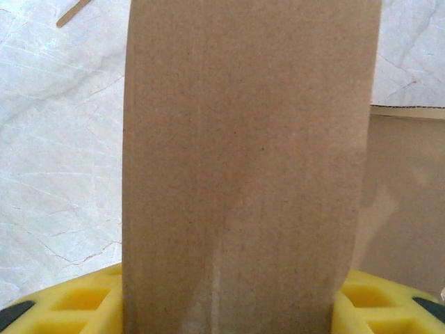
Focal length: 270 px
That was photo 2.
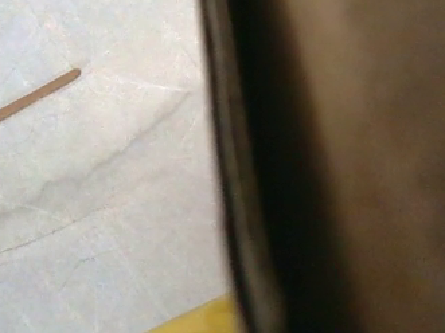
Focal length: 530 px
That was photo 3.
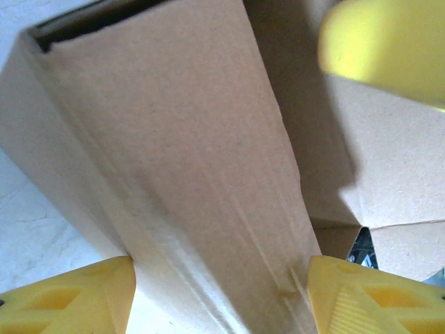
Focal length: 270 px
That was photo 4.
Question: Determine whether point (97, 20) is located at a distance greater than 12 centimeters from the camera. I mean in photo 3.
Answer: yes

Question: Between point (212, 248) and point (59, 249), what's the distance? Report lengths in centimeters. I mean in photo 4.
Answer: 16.1 centimeters

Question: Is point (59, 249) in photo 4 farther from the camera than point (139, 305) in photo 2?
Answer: yes

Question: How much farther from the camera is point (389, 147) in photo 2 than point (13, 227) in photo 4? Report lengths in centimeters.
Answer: 3.0 centimeters

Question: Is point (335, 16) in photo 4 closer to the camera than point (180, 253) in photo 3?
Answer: yes

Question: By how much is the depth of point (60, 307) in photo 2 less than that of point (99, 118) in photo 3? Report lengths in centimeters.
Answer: 14.6 centimeters

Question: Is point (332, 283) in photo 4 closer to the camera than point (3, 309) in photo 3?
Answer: yes

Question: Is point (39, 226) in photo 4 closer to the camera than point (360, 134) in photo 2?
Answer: no

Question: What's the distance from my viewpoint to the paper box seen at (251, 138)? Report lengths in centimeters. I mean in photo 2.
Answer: 5.7 centimeters

